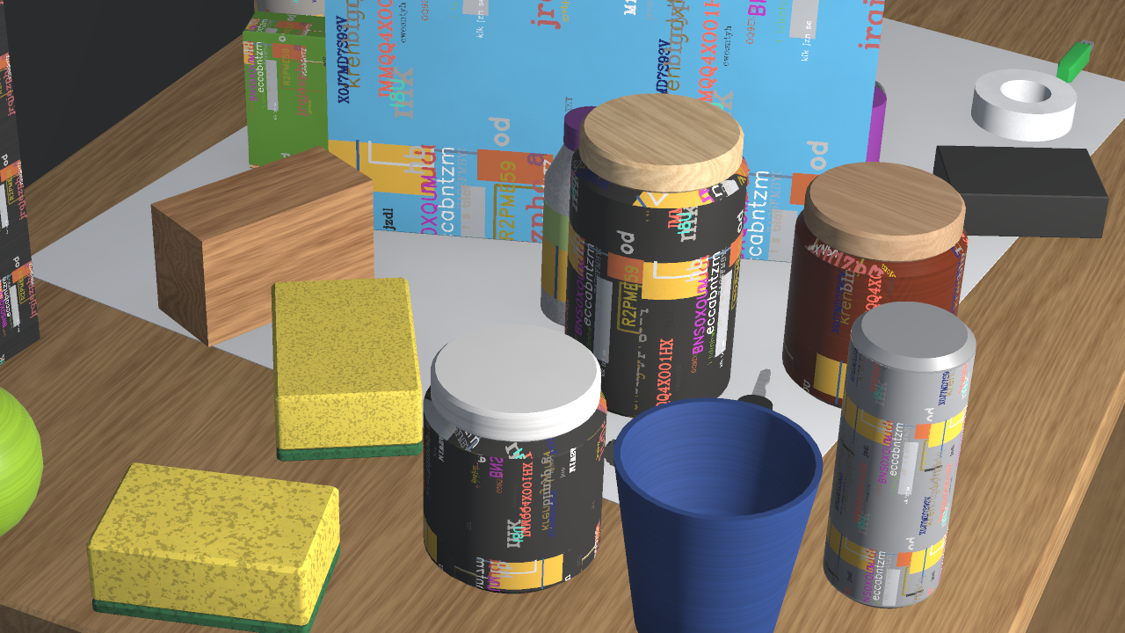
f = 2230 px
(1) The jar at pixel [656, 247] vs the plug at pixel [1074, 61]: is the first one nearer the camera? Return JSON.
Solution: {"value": true}
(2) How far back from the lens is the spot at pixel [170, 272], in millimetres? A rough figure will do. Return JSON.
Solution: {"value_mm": 1163}
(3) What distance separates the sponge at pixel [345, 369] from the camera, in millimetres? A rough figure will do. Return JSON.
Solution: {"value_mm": 1077}
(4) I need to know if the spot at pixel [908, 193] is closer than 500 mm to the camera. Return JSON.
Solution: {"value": false}
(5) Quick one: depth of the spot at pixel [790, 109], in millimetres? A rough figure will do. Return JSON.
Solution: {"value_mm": 1200}
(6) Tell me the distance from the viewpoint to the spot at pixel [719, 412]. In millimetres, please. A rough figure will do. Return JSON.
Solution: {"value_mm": 975}
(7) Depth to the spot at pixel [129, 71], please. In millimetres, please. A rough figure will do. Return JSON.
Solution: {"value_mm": 1713}
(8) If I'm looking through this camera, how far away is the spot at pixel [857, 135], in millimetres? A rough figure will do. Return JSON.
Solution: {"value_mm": 1204}
